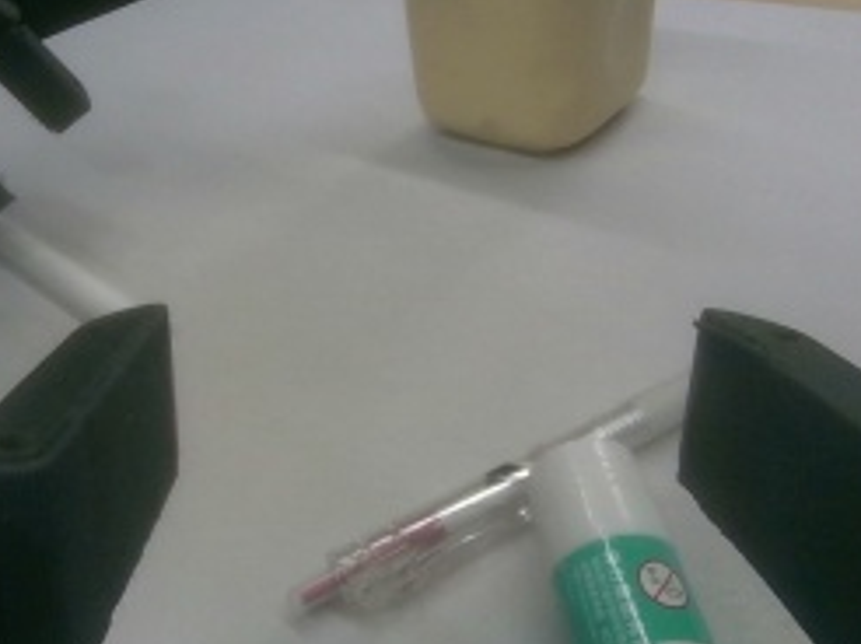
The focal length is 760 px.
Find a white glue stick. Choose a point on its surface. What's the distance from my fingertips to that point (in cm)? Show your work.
Where the fingertips would meet: pixel (419, 345), depth ≈ 11.2 cm
White glue stick: pixel (642, 638), depth ≈ 13.0 cm
Ahead = object depth - fingertip depth = 13.0 - 11.2 = 1.8 cm
Right of the fingertips ≈ 4.0 cm
Down from the fingertips ≈ 5.2 cm
Straight-line distance = sqrt(ahead^2 + right^2 + down^2) = sqrt(1.8^2 + 4.0^2 + 5.2^2) = 6.8 cm
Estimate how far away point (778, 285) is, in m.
0.234
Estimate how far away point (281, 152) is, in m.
0.357
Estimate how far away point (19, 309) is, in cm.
28.5
